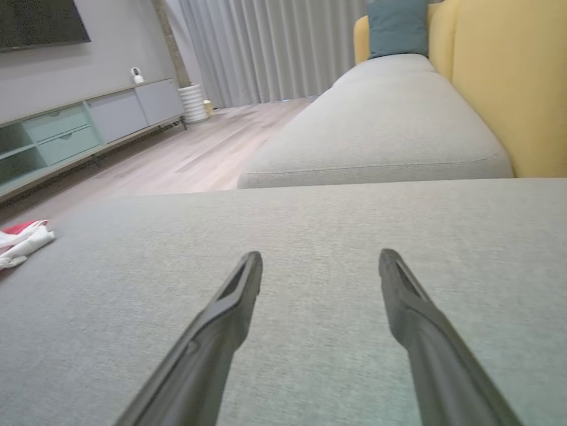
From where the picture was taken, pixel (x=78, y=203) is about 1.809 meters away.
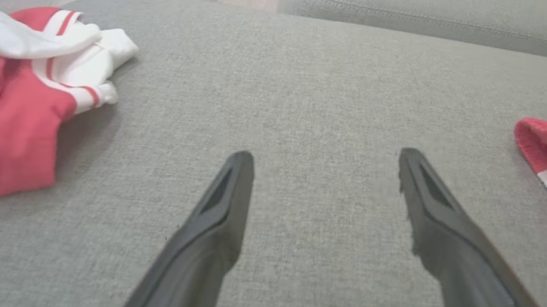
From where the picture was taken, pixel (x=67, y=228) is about 0.187 meters away.
